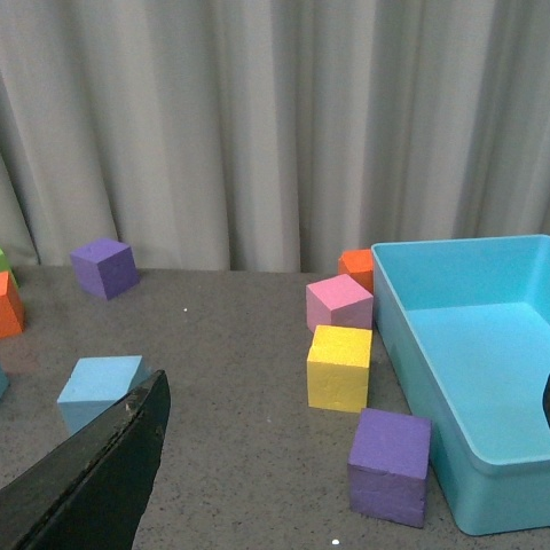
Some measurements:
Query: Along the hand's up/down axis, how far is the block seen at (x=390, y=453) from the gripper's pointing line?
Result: down: 0.217 meters
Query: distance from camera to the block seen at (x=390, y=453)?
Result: approximately 0.346 meters
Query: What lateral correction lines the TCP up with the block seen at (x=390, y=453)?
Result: right: 0.052 meters
